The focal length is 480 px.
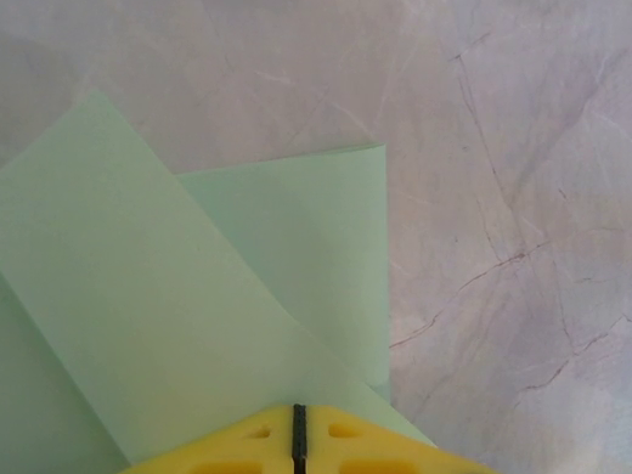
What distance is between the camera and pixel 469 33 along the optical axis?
102 mm

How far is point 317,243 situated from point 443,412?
6.5cm

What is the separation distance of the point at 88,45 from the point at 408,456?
0.071 metres

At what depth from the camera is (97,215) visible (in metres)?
0.064

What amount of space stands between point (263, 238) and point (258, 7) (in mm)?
36

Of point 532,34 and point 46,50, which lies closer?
point 46,50

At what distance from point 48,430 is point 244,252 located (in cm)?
3.9

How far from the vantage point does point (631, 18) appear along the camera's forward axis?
0.142 meters

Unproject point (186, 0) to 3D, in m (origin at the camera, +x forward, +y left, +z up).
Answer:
(0.067, 0.018, 0.033)

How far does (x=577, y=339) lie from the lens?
16.3 centimetres

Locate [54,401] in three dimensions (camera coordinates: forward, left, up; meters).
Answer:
(0.065, 0.037, -0.023)

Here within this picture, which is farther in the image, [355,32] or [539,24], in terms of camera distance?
[539,24]

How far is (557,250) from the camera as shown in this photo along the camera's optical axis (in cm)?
14.3

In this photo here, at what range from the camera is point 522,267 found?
13.3 centimetres

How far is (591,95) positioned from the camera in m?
0.137

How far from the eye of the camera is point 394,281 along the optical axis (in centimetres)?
10.3

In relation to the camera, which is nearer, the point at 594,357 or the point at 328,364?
the point at 328,364
